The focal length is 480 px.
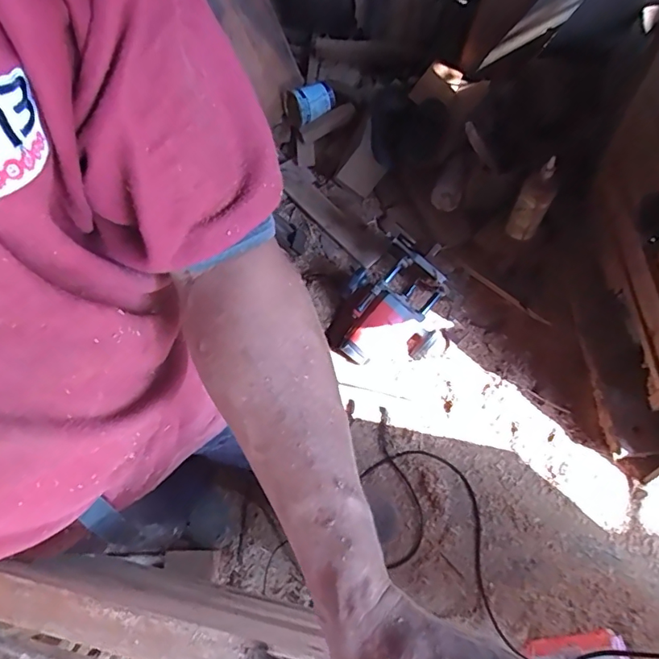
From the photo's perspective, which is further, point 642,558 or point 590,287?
point 590,287

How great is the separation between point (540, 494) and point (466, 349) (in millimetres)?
401

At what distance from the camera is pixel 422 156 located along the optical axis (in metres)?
1.488

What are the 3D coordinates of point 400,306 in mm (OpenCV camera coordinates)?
(187, -60, 1270)

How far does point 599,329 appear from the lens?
1.202m

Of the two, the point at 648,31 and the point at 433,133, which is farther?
the point at 433,133

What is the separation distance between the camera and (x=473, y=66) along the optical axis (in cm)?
183.7

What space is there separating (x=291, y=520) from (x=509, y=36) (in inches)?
66.76

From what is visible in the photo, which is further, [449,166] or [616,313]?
[449,166]

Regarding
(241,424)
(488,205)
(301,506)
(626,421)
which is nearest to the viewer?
(301,506)

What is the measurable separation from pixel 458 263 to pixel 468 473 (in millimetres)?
631

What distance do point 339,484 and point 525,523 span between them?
1070mm

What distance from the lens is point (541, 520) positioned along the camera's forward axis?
3.748 feet

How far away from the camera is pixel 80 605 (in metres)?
0.346

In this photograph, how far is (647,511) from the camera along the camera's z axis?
111.0 cm

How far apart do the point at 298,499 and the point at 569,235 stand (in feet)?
4.214

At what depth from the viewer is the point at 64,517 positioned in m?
0.347

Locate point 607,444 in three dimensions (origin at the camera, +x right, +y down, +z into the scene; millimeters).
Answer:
(657, 271, 1133)

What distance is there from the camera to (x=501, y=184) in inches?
51.33

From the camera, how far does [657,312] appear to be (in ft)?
3.267

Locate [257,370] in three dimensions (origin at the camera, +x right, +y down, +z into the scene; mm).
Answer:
(-41, 24, 278)

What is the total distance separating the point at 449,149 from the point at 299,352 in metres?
1.321

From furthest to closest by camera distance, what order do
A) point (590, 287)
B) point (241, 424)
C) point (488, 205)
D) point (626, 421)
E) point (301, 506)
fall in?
point (488, 205) > point (590, 287) > point (626, 421) > point (241, 424) > point (301, 506)
